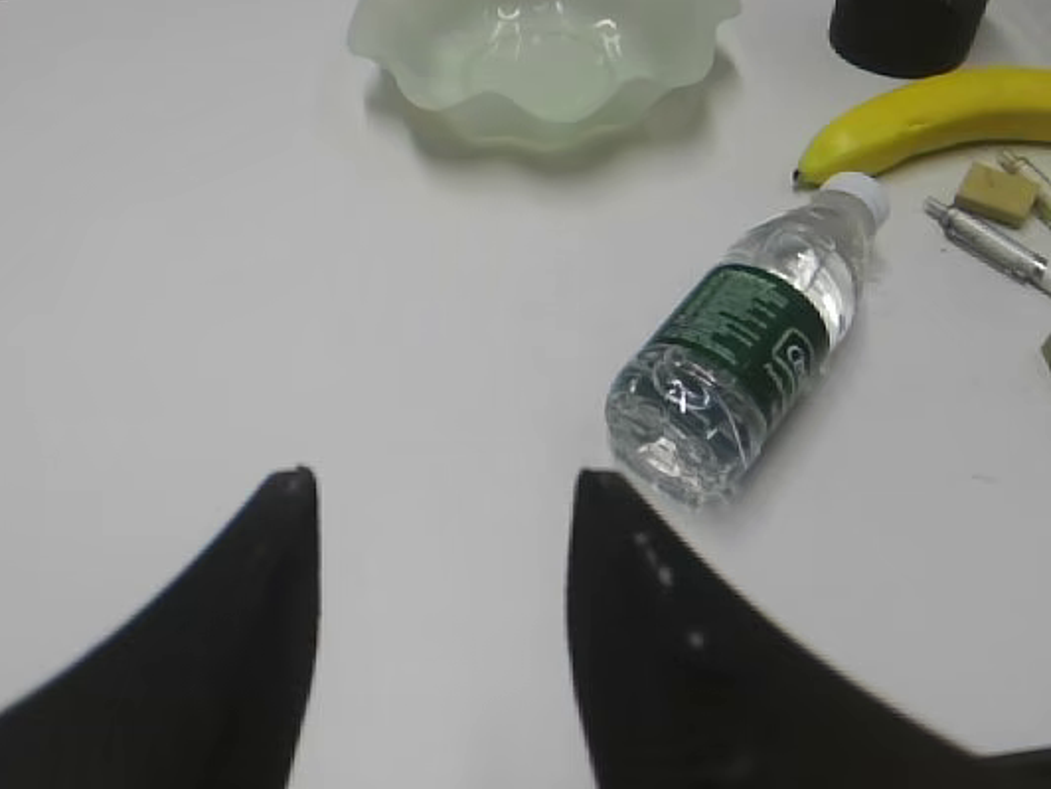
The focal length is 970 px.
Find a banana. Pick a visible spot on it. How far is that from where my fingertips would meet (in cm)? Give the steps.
Where the fingertips would meet: at (441, 564), depth: about 12.0 cm
Banana: at (957, 107), depth: about 49.7 cm
Ahead = object depth - fingertip depth = 49.7 - 12.0 = 37.7 cm
Right of the fingertips: about 27.0 cm
Down from the fingertips: about -12.1 cm
Total distance = sqrt(ahead^2 + right^2 + down^2) = sqrt(37.7^2 + 27.0^2 + (-12.1)^2) = 47.9 cm
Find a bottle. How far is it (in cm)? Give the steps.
Location: (698, 404)
Edges: (697, 286), (818, 372)
Apparent size = sqrt((818 - 697)^2 + (372 - 286)^2) = 148 px
Actual size: about 5.7 cm
Depth = focal length * actual size / apparent size = 970 * 5.7 / 148 = 37.4 cm
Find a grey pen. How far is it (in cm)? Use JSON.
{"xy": [965, 230], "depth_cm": 46.8}
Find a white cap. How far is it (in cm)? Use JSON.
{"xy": [856, 184], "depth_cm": 44.7}
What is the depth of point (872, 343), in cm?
43.4
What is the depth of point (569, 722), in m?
0.34
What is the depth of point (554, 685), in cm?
34.5
